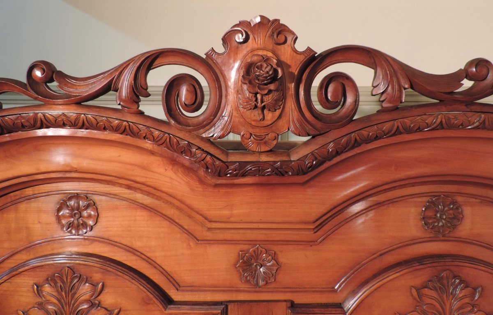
How far off is the flower rosette medallion @ (257, 266) from whoever took this picture?
=> 1108 mm.
Guess how far the spot at (259, 87) is from the lens.
=> 1006 mm.
Give the depth of the spot at (377, 225) relative to the camera.
=> 1110 mm.
Tell me the distance between the spot at (294, 242) and the flower rosette medallion @ (257, 266).
=> 104 mm.
How far back from the lens is the spot at (294, 242)?
=> 1105 mm.
Estimate how far the spot at (259, 87) lies from the spot at (377, 225) in the physical scene.
=> 435 mm.
If I'm looking through this camera, how far away is the spot at (191, 145)?
=> 1048 mm.
